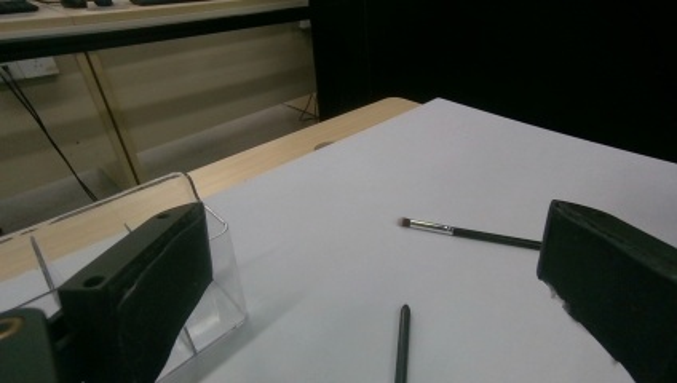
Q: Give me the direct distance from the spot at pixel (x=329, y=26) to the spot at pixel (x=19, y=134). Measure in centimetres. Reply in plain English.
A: The distance from the spot at pixel (x=329, y=26) to the spot at pixel (x=19, y=134) is 109.0 cm.
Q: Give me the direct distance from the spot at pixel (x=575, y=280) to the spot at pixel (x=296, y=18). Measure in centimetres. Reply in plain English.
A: The distance from the spot at pixel (x=575, y=280) to the spot at pixel (x=296, y=18) is 131.2 cm.
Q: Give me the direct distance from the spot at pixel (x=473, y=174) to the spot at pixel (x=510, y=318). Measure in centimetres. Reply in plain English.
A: The distance from the spot at pixel (x=473, y=174) to the spot at pixel (x=510, y=318) is 20.0 cm.
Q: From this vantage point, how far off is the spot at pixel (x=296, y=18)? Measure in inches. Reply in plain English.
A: From the lens, the spot at pixel (x=296, y=18) is about 47.7 in away.
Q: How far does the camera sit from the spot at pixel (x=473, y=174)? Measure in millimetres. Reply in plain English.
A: The spot at pixel (x=473, y=174) sits 412 mm from the camera.
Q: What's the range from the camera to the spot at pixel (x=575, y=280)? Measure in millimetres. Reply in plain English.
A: The distance from the camera to the spot at pixel (x=575, y=280) is 78 mm.
